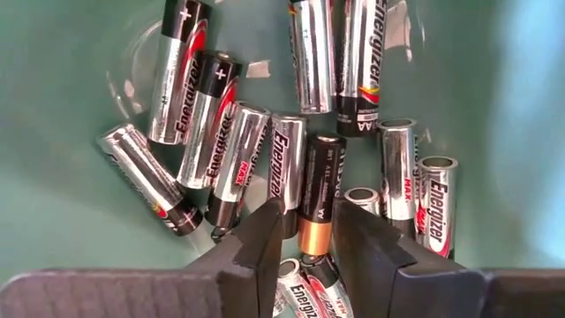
Give me the depth of point (137,261). (Unit: m) Format: JSON
Answer:
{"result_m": 0.123}
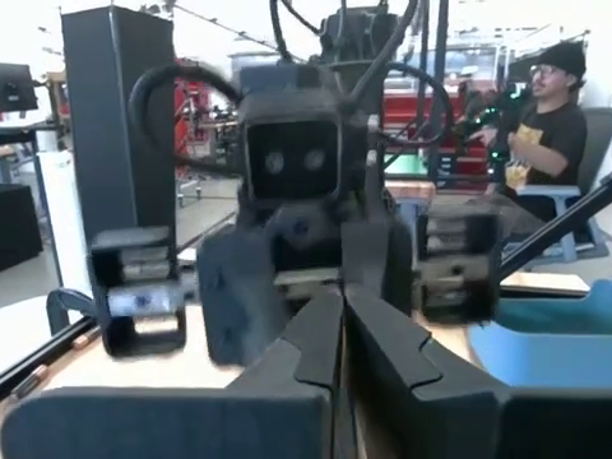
Give me the depth of point (583,327). (Unit: m) Format: JSON
Answer:
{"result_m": 0.534}
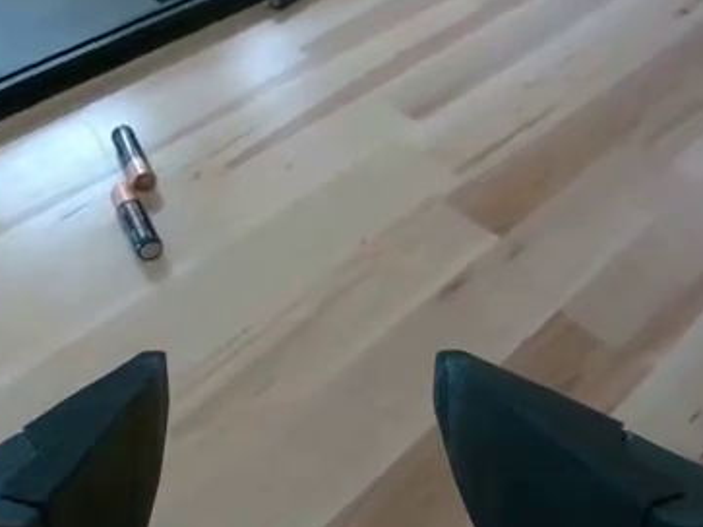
Give me the depth of point (132,61). (Unit: m) Format: JSON
Answer:
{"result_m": 0.423}
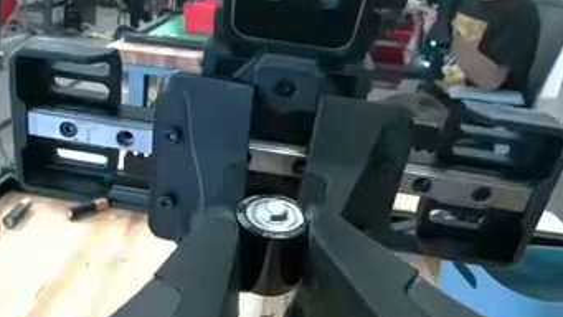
Give me the depth of point (202,121). (Unit: m) Format: JSON
Answer:
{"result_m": 0.155}
